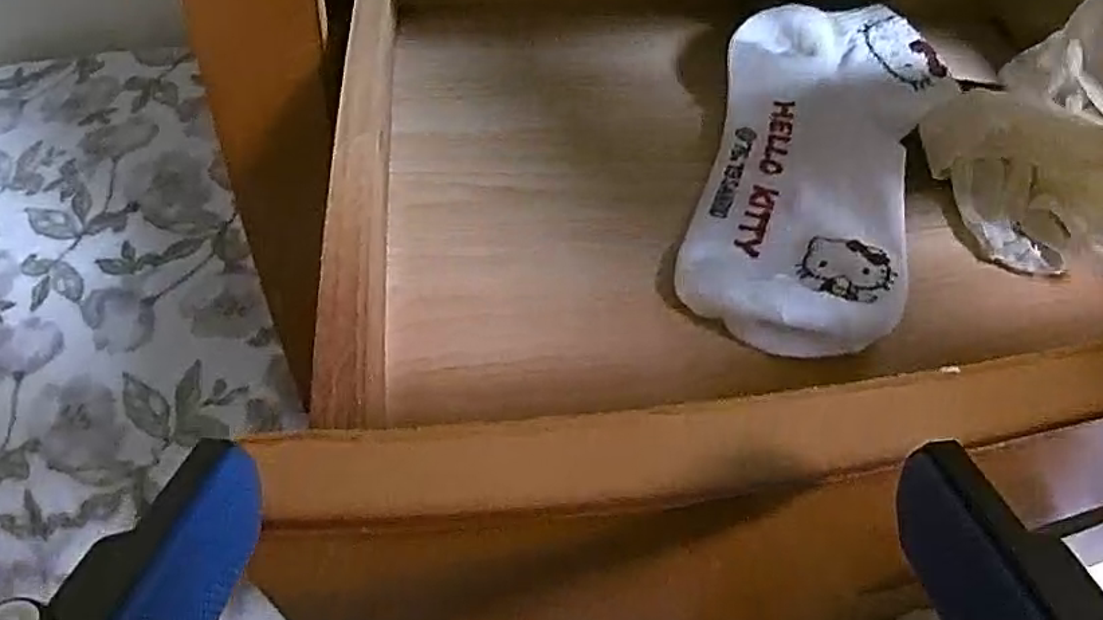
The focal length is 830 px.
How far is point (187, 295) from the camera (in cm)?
47.0
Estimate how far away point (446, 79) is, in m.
0.352
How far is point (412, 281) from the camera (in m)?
0.275
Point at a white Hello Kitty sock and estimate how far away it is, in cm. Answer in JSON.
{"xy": [796, 234], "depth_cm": 29.2}
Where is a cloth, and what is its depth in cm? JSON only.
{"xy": [1064, 161], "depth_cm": 27.2}
